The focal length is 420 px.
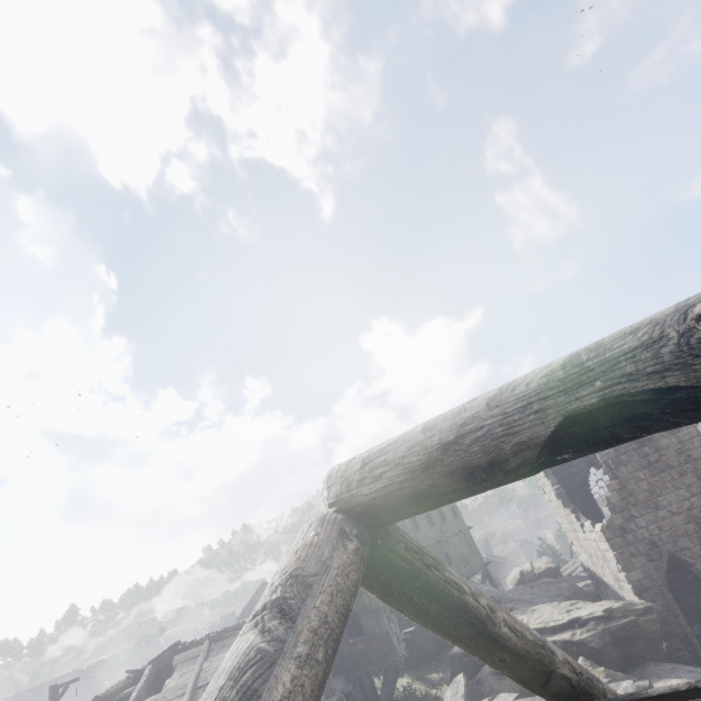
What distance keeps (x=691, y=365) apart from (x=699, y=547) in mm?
21205

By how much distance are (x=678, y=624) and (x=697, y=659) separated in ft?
3.90

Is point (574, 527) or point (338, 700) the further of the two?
point (574, 527)

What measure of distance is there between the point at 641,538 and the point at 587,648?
5246mm

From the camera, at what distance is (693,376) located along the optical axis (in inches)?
56.2

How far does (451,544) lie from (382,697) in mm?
15734

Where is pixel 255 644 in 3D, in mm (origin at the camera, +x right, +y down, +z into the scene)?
(-375, 1177, 1638)

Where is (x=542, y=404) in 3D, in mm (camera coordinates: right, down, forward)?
(817, 238, 1746)

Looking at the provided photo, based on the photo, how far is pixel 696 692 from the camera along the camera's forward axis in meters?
3.08

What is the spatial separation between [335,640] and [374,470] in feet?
2.60

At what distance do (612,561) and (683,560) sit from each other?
2.54 metres

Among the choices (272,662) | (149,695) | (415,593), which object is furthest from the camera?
(149,695)

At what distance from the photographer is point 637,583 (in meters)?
16.2

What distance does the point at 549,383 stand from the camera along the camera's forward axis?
5.78 feet

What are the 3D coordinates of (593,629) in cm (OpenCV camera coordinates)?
(899, 1038, 1484)

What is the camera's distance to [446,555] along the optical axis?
93.8 feet

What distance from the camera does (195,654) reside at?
16161mm

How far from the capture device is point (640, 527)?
16946 millimetres

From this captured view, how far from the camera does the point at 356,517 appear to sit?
91.0 inches

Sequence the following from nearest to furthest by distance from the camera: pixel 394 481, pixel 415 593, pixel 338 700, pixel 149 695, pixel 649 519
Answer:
pixel 394 481 → pixel 415 593 → pixel 338 700 → pixel 149 695 → pixel 649 519

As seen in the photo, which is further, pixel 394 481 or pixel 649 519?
pixel 649 519

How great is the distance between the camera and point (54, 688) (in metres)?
21.9
